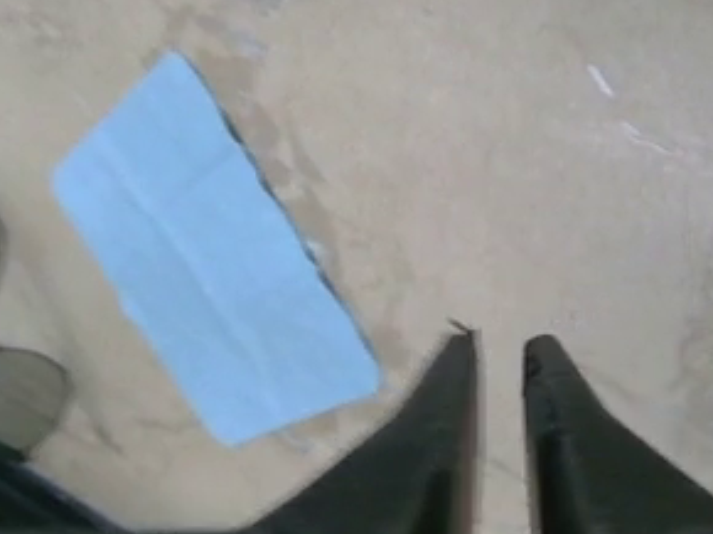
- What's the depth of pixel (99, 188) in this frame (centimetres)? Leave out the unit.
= 41.7
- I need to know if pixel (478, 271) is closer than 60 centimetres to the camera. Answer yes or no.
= yes
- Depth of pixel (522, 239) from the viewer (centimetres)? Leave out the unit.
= 27.3
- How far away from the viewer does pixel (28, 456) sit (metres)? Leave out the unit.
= 0.534
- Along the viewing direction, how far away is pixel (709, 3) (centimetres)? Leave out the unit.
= 20.3
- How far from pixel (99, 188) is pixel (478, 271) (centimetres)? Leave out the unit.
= 19.2
